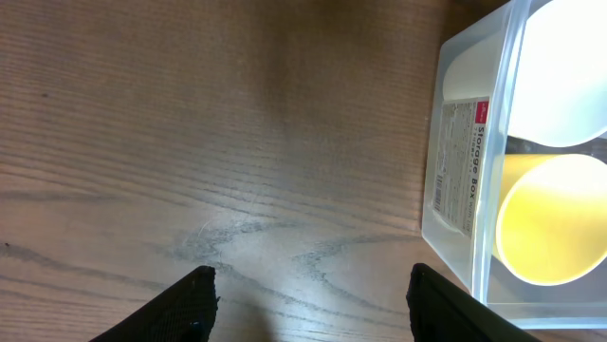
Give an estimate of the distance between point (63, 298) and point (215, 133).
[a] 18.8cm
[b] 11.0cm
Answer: a
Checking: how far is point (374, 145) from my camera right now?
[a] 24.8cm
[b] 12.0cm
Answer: a
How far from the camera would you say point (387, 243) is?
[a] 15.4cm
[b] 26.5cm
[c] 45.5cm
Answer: b
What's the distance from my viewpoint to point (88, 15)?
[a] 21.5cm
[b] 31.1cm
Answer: a
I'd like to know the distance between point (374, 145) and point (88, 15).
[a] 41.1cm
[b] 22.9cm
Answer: b
